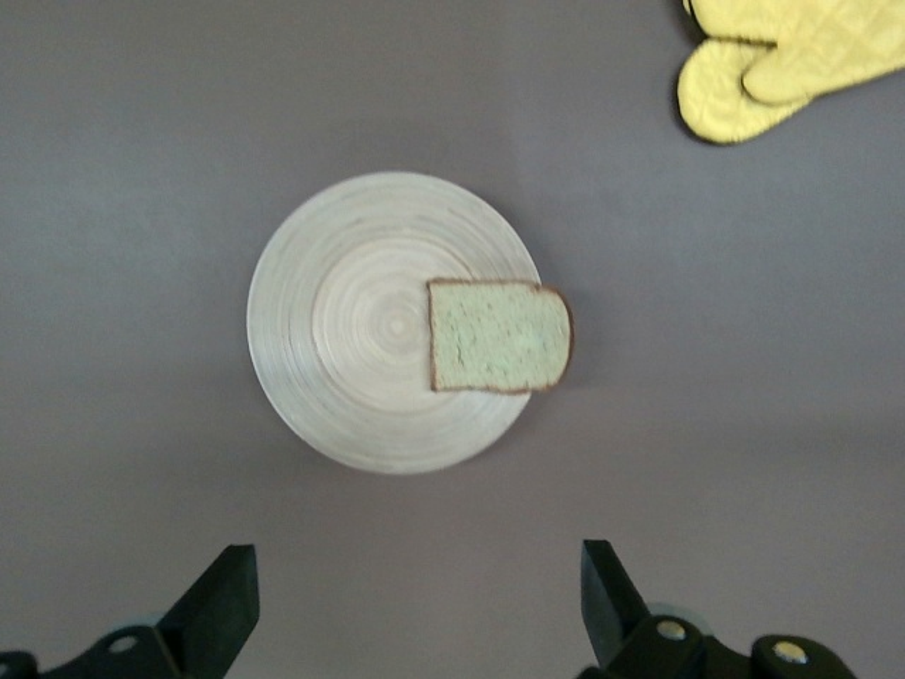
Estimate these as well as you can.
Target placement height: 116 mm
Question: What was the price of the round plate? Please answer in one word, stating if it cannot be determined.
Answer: Unknown

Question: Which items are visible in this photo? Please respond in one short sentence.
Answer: A slice of bread on a round plate, yellow quilted oven mitts and two black gripper fingers are visible.

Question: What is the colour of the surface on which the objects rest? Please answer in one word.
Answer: Grey

Question: What is the Euclidean distance from the gripper fingertips to the plate at (341, 326), in cm? Tell me briefly.
Answer: I'd put it at 43.5 cm.

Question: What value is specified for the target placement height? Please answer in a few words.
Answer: It is 116 mm.

